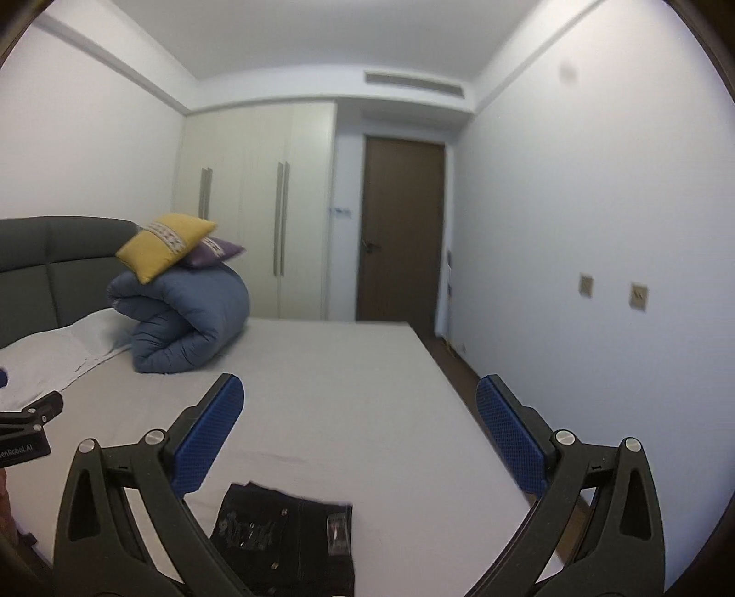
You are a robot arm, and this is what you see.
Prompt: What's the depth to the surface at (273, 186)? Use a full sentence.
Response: Looking through the camera, the surface at (273, 186) is about 8.5 feet away.

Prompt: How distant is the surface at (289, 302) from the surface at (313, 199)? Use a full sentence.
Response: Going straight from the surface at (313, 199) to the surface at (289, 302) covers 3.4 feet.

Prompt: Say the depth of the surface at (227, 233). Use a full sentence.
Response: Judging by eye, the surface at (227, 233) is 8.8 feet from the camera.

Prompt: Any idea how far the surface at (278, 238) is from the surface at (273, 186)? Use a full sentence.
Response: The distance from the surface at (278, 238) to the surface at (273, 186) is 1.8 feet.

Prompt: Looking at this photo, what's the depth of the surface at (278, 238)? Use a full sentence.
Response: Relative to the camera, the surface at (278, 238) sits at a depth of 8.8 feet.

